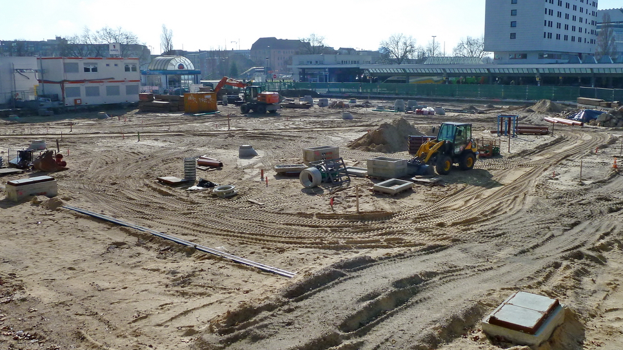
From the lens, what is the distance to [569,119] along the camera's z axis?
36790mm

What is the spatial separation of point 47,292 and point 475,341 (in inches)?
280

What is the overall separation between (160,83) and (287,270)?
246ft

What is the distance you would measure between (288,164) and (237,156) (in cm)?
416

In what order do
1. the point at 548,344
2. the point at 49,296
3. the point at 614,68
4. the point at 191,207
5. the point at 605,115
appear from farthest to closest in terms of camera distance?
1. the point at 614,68
2. the point at 605,115
3. the point at 191,207
4. the point at 49,296
5. the point at 548,344

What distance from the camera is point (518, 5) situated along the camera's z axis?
250 ft

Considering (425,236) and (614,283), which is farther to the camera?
(425,236)

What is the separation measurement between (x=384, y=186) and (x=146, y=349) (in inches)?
418

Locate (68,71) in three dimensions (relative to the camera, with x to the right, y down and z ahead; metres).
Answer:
(-21.38, -9.11, 48.99)

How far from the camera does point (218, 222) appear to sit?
14191 millimetres

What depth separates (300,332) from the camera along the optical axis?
7.54 meters

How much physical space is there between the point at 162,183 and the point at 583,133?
79.1ft

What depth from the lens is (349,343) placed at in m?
7.26

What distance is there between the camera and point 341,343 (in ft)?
24.0

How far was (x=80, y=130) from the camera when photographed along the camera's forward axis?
1397 inches

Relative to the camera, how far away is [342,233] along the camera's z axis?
42.8 ft

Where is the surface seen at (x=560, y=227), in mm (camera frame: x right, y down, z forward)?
(6070, 1274, 13021)

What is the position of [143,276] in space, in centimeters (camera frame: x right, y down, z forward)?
(-315, 190, 1046)

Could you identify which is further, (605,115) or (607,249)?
(605,115)

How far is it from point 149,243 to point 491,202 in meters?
9.42

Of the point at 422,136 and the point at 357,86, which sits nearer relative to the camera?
the point at 422,136

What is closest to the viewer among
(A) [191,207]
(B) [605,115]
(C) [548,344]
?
(C) [548,344]

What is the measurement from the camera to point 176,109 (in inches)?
1912
